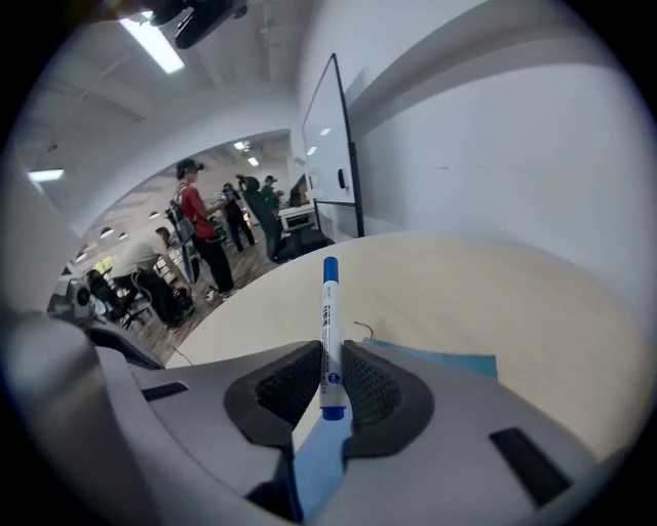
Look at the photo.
The surface at x=267, y=138 is it farther from camera than the surface at x=320, y=196? Yes or no? Answer: yes
Tell me the distance from the viewpoint to the surface at x=345, y=217. Give it in meters. Answer: ~2.02m
Determine whether the surface at x=264, y=205 is located at a distance greater than 2m from the camera. Yes or no? Answer: no
Tell me the distance from the camera to the surface at x=240, y=354. Give it in meters. Answer: ~0.19m
How far is the surface at x=364, y=218 from where the picture was taken (meters)? Answer: ~1.50m
Looking at this photo, what's the depth of the surface at x=378, y=264 (meters)? Answer: ~0.36m
Estimate the true distance between the surface at x=267, y=138 and the surface at x=320, y=196. Give it in meters. Answer: ~2.35m
